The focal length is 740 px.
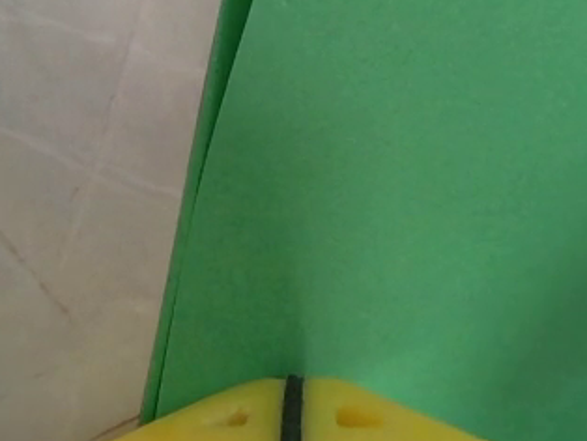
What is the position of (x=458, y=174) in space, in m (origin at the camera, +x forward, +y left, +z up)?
(0.095, -0.021, 0.006)

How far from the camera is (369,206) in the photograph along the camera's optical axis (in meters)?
0.090

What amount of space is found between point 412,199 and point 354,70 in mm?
19

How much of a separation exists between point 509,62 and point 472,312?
0.035m

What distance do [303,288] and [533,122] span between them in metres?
0.038

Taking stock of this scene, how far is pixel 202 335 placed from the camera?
8.3cm

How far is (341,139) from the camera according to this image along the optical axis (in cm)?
8.4

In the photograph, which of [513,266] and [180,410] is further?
[513,266]

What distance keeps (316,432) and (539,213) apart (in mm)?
47

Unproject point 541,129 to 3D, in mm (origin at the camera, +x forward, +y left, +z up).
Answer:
(98, -33, 12)

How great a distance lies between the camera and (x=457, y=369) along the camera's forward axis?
108mm

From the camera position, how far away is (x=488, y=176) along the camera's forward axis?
97mm

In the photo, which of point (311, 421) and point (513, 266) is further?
point (513, 266)

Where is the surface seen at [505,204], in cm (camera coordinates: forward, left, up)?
(10.0, -2.9, 0.2)

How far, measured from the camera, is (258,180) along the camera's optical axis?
0.080 m

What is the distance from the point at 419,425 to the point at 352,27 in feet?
0.140

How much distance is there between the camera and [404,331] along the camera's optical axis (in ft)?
0.326

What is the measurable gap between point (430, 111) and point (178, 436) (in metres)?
0.047

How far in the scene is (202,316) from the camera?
82 mm

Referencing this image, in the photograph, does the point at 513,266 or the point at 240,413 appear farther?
the point at 513,266

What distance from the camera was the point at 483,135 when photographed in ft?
0.308
